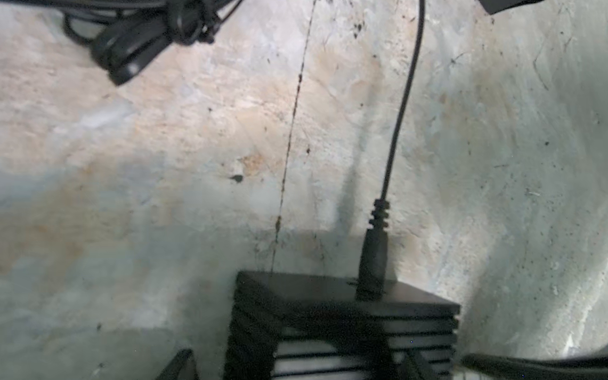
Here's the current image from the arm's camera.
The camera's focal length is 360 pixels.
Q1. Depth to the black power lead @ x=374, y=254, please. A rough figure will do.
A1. 11 centimetres

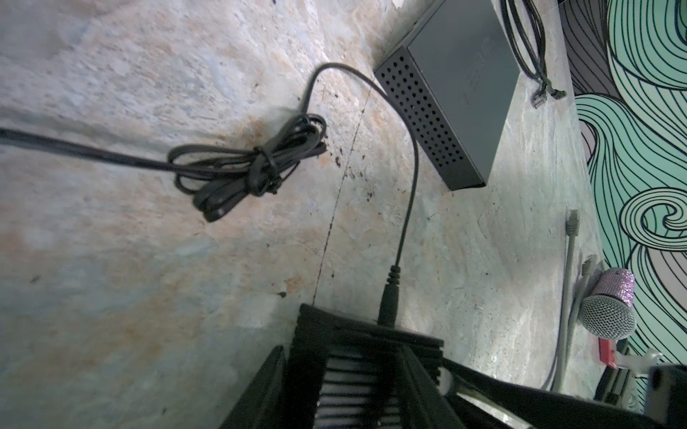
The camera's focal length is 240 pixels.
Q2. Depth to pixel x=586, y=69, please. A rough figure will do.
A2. 53 centimetres

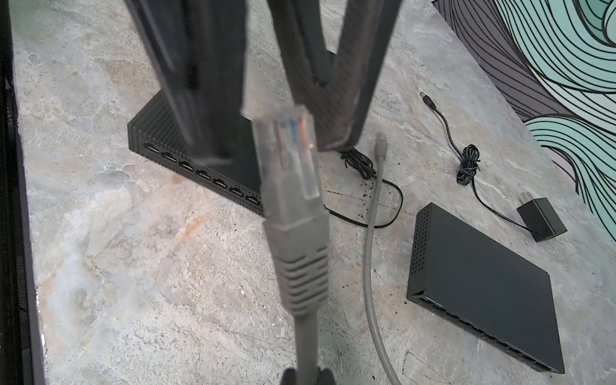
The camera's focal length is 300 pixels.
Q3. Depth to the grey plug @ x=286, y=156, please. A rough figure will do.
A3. 6 centimetres

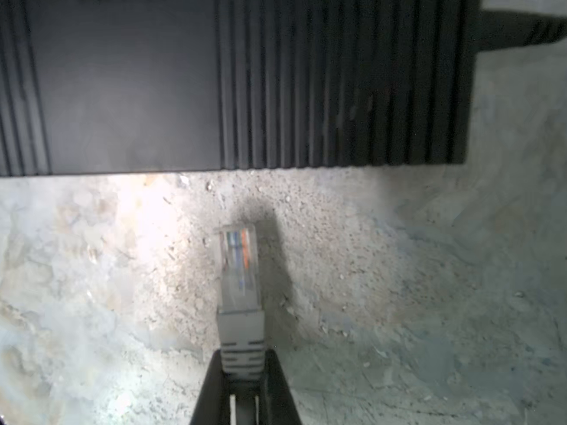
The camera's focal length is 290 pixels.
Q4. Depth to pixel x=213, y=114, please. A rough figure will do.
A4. 6 centimetres

